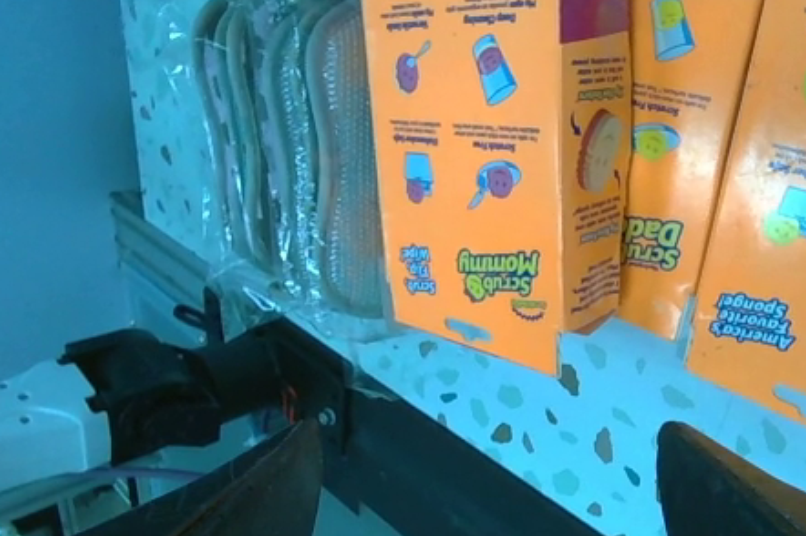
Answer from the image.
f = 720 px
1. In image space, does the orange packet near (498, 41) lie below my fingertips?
No.
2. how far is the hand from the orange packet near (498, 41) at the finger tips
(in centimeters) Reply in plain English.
The orange packet near (498, 41) is 15.3 centimetres away.
